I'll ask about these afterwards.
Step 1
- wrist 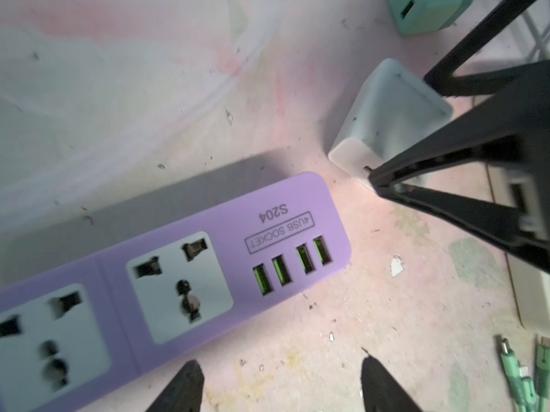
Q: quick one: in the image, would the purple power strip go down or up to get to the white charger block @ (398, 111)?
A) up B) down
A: A)
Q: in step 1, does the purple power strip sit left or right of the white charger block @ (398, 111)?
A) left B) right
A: A)
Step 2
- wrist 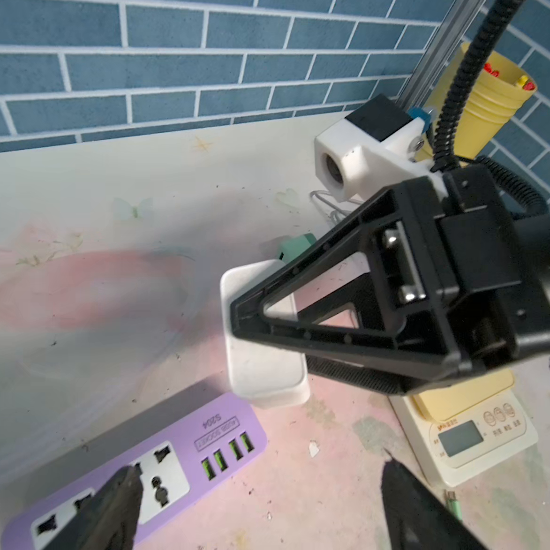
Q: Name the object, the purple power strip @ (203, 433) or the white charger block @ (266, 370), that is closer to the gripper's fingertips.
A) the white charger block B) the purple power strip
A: A)
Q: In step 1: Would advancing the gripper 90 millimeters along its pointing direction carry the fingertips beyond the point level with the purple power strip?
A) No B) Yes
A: B)
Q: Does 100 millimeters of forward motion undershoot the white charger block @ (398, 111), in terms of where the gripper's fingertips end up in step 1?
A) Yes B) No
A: B)
